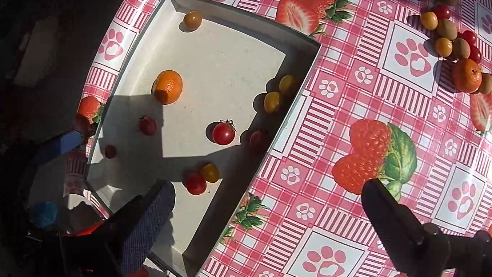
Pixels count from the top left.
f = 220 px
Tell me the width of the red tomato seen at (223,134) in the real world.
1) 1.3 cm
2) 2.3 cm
2
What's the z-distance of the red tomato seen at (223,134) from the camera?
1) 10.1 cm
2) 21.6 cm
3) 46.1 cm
2
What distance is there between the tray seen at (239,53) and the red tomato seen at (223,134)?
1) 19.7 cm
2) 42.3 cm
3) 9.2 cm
3
